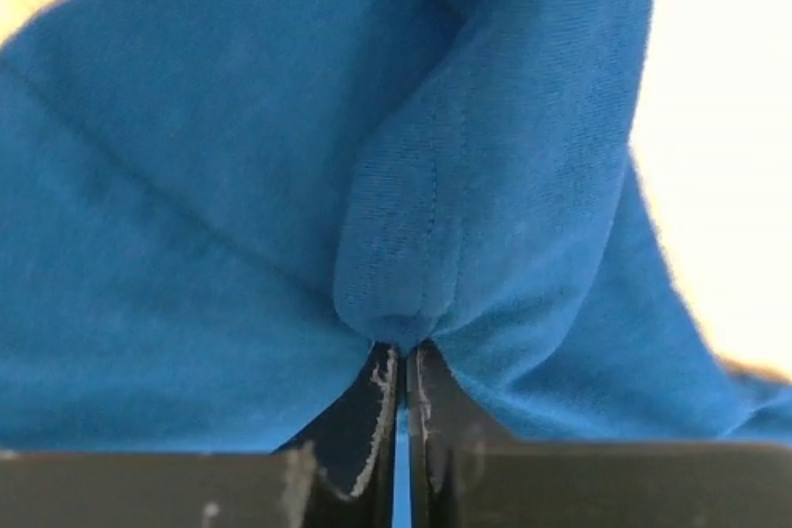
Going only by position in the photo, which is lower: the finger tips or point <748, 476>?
point <748, 476>

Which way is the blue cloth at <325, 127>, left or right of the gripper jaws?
left

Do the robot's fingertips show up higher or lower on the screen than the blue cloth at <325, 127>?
lower

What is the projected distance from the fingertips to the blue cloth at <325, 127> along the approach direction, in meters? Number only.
0.027

